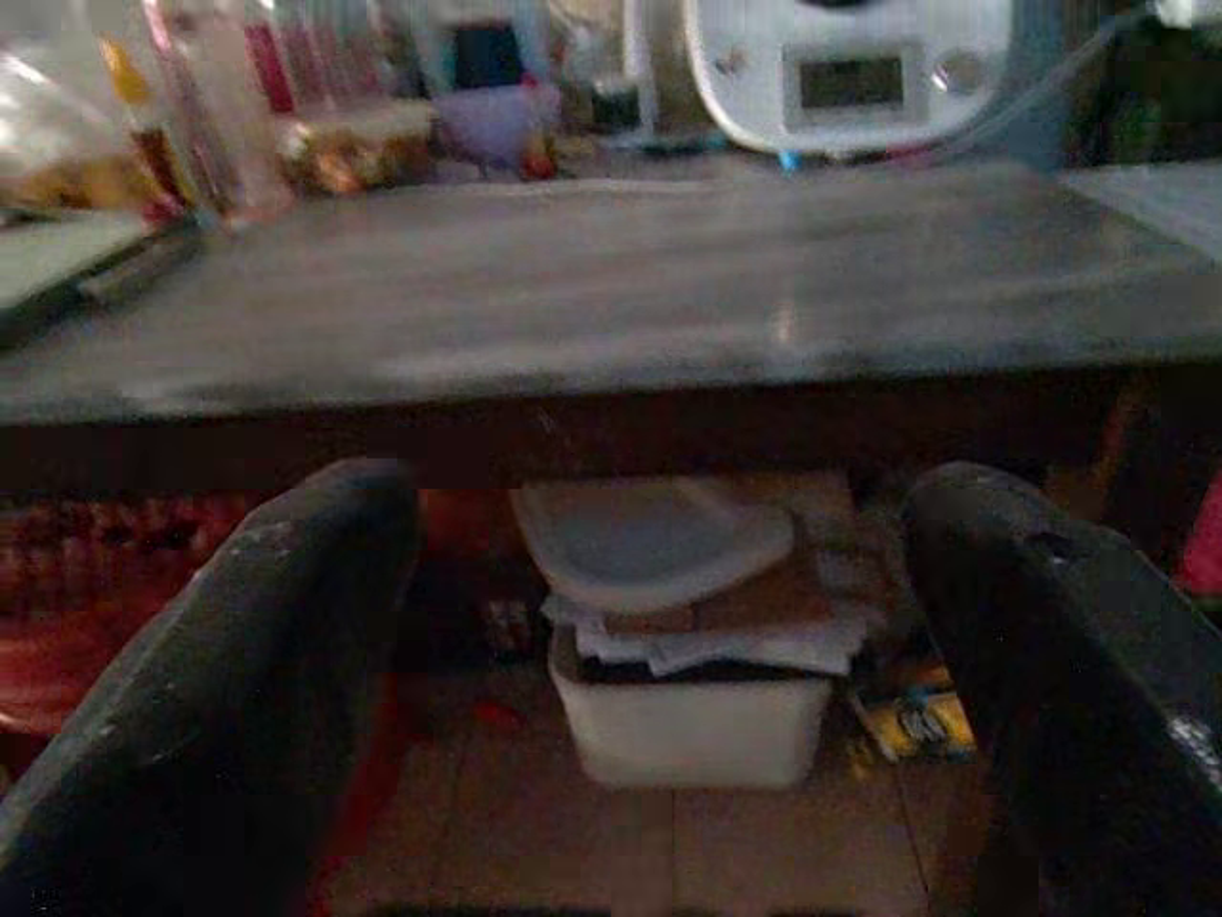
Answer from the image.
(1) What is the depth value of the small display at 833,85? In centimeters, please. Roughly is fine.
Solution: 68 cm
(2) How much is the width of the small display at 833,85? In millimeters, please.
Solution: 44 mm
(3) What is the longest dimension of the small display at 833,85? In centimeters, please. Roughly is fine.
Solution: 9 cm
